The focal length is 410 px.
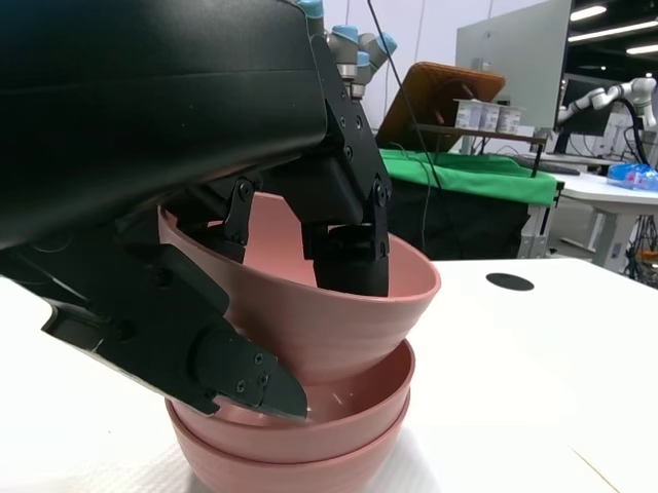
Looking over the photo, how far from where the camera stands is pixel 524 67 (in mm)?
1264

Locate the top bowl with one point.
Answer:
[339,309]

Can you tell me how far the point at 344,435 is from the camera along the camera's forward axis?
0.508 feet

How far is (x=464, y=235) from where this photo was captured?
0.906 meters

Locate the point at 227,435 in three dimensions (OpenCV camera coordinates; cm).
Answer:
(-4.1, 7.3, 15.6)

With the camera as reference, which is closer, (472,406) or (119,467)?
(119,467)

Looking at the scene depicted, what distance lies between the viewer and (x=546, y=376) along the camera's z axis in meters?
0.324

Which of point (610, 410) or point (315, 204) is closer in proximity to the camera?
point (315, 204)

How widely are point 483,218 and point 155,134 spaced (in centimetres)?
91.3

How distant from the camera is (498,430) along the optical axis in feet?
0.852

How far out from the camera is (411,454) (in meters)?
0.236

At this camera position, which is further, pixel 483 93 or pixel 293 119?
pixel 483 93

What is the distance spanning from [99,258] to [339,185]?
7.9 centimetres

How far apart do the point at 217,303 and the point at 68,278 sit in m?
0.038

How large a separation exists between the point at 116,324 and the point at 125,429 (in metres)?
0.196

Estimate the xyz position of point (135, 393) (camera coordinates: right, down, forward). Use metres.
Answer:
(-0.133, 0.098, 0.270)

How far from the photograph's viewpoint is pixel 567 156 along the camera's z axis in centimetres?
284.9

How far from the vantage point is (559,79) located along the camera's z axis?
3.800 feet
